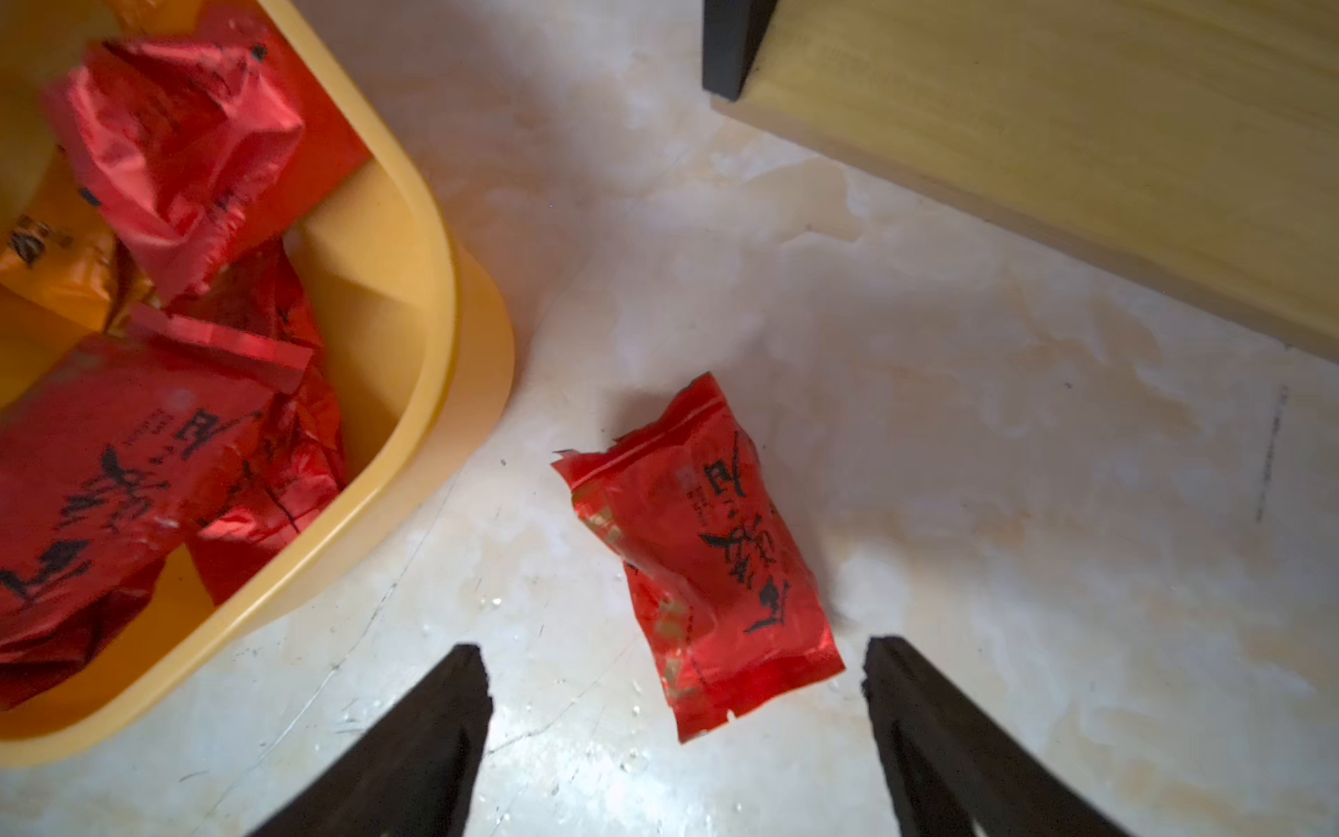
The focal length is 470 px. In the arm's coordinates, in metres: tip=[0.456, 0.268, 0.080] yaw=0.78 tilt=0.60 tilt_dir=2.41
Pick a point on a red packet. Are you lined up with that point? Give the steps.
Red packet: at (671, 501)
Where the gripper would land if lowered vertically: (679, 619)
Gap right in the image ≈ -0.002 m
Gap up in the image ≈ 0.032 m
Image right, in the arm's axes = (cos(yaw), sin(yaw)) = (cos(0.78), sin(0.78)) = (0.711, 0.703)
Image up, in the arm's axes = (-sin(yaw), cos(yaw)) = (-0.703, 0.711)
Move = gap right × image right + gap up × image up = -0.002 × (0.711, 0.703) + 0.032 × (-0.703, 0.711) = (-0.024, 0.021) m
Target = tip + move = (0.456, 0.268) + (-0.024, 0.021) = (0.432, 0.289) m
Distance to move = √((-0.024)² + 0.021²) = 0.032 m
Lined up (within 0.02 m)? 0.032 ≥ 0.02, so no
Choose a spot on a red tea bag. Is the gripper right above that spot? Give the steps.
Red tea bag: at (202, 129)
Where the gripper would land if lowered vertically: (679, 619)
Gap right in the image ≈ -0.143 m
Gap up in the image ≈ 0.133 m
Image right, in the arm's axes = (cos(yaw), sin(yaw)) = (cos(0.78), sin(0.78)) = (0.711, 0.703)
Image up, in the arm's axes = (-sin(yaw), cos(yaw)) = (-0.703, 0.711)
Move = gap right × image right + gap up × image up = -0.143 × (0.711, 0.703) + 0.133 × (-0.703, 0.711) = (-0.195, -0.006) m
Target = tip + move = (0.456, 0.268) + (-0.195, -0.006) = (0.261, 0.262) m
Distance to move = √((-0.195)² + (-0.006)²) = 0.195 m
Lined up (within 0.02 m)? 0.195 ≥ 0.02, so no
